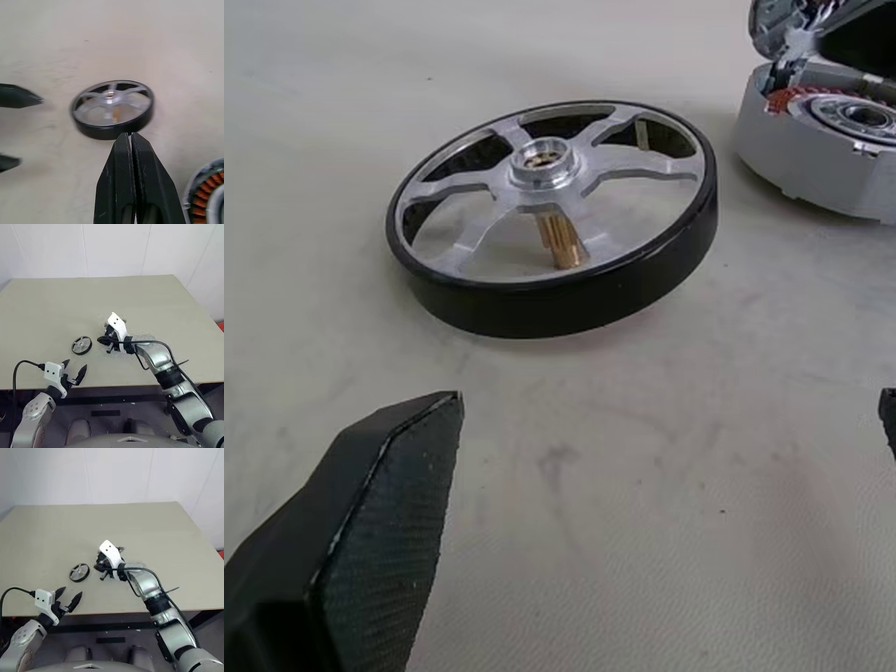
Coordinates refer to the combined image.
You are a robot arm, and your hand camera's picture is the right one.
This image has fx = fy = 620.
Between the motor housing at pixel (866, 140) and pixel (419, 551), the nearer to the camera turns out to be pixel (419, 551).
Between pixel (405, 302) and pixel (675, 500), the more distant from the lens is pixel (405, 302).
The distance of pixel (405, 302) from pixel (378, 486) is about 4.6 inches.
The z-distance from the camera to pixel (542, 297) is 5.6 inches.
